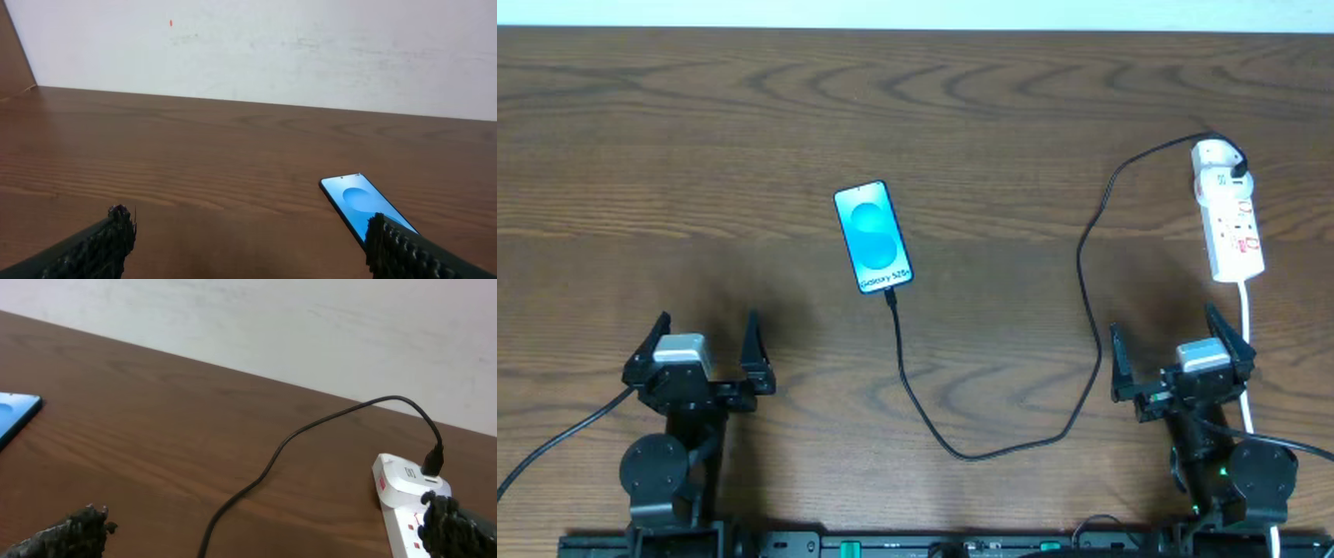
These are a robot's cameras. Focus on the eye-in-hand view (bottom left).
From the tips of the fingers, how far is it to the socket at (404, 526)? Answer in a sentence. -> Right now, the socket at (404, 526) is 270 millimeters from the gripper tips.
